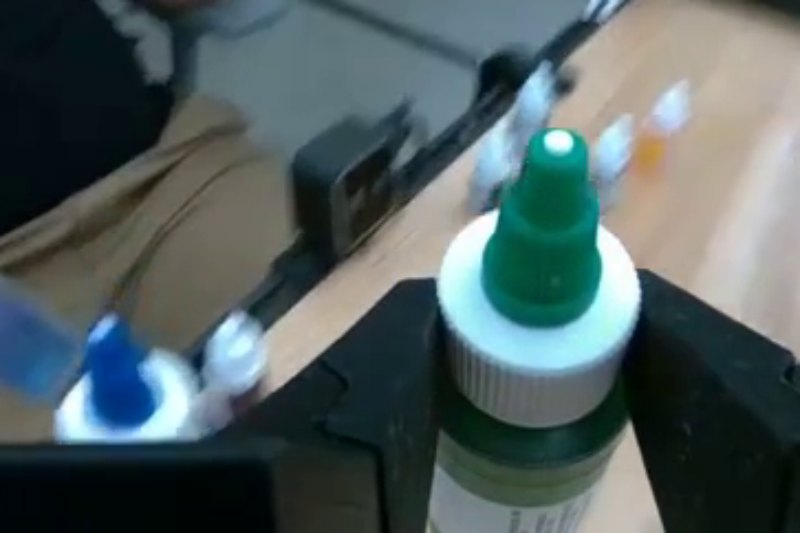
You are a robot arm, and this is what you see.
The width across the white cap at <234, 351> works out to 20 mm.
